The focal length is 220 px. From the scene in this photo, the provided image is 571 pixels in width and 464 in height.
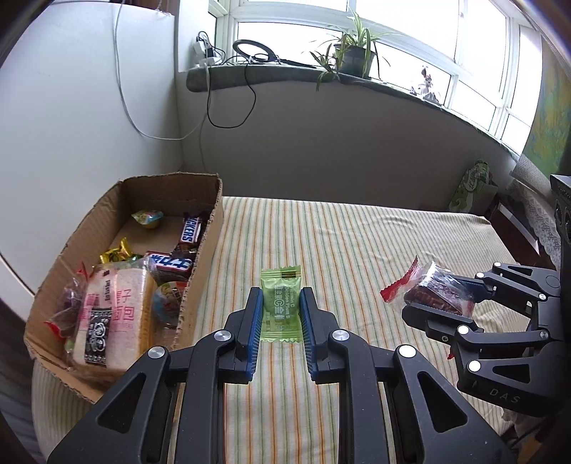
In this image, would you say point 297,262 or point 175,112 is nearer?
point 297,262

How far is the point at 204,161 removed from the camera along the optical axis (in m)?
0.65

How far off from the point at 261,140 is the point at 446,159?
0.71 metres

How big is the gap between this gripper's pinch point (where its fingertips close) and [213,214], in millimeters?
111

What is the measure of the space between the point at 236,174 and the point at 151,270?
1.867ft

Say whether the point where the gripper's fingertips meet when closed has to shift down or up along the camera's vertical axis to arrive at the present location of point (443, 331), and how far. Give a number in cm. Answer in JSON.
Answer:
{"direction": "down", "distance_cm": 1.9}

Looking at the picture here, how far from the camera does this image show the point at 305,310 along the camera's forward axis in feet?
0.30

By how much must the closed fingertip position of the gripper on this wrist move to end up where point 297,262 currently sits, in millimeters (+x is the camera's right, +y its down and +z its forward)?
(19, -6, 117)

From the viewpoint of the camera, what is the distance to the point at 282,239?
27.0 centimetres

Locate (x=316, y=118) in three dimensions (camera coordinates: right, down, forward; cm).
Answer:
(10.5, -35.0, 57.3)

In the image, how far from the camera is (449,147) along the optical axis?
60.3cm

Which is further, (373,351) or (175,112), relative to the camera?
(175,112)

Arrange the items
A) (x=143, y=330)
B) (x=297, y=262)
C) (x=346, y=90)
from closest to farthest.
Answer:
(x=143, y=330)
(x=297, y=262)
(x=346, y=90)

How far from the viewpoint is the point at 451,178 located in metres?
0.69

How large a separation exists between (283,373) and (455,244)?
0.34 m

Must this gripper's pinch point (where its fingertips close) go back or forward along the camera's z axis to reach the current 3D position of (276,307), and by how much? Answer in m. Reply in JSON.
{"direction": "back", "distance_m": 0.021}

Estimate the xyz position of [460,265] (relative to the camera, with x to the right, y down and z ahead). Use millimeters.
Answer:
(282, 45, 258)

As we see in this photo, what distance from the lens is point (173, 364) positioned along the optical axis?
0.203 feet

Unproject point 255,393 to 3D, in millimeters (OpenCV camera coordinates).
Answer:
(-21, 126, 144)

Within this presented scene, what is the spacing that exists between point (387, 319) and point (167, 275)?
0.754 ft

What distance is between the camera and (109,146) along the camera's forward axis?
0.925 feet

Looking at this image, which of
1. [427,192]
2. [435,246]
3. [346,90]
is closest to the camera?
[435,246]

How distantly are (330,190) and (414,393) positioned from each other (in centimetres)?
74.3

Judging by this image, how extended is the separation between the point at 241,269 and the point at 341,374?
0.601ft

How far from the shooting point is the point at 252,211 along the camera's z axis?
11.91 inches

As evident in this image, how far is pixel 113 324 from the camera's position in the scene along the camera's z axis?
12.4 centimetres

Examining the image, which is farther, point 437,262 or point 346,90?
point 346,90
